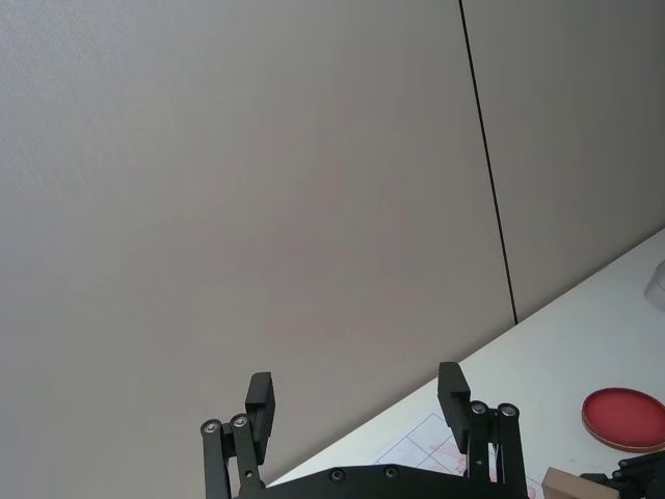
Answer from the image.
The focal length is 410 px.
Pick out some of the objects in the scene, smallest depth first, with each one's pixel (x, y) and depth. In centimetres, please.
1. red plate: [630, 420], 33.2 cm
2. white paper sheet: [430, 445], 36.5 cm

